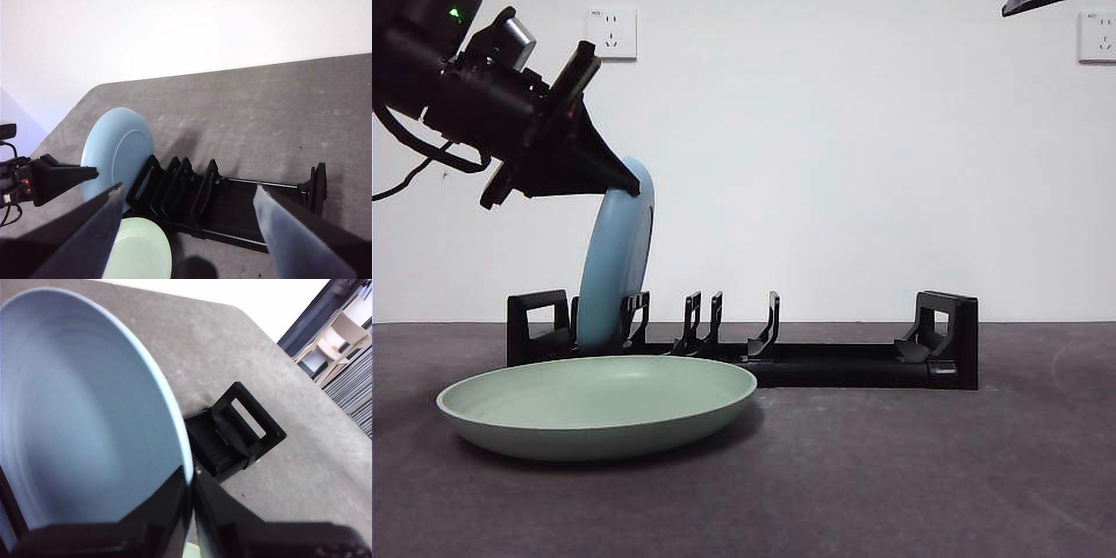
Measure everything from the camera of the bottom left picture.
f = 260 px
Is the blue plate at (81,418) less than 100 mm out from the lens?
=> nope
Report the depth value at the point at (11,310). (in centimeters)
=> 16 cm
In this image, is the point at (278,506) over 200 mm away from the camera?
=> yep
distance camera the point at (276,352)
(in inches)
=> 35 in
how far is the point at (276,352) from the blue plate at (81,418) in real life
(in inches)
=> 33 in
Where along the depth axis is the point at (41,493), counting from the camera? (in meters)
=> 0.19 m
